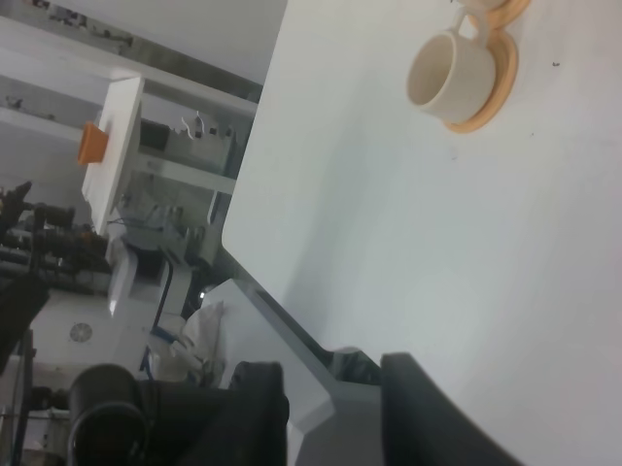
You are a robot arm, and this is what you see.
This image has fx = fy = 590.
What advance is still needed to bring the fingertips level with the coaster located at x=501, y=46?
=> 0.289 m
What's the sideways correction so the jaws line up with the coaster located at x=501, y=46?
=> 0.125 m right
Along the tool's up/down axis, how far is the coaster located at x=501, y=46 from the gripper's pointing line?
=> 0.038 m up
